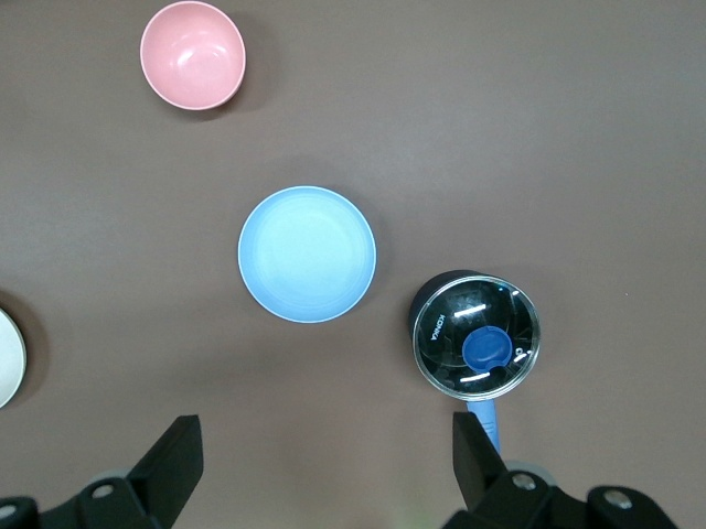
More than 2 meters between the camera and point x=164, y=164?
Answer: No
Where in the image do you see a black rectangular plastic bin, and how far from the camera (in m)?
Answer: Not found
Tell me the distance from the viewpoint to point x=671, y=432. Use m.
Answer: 0.670 meters
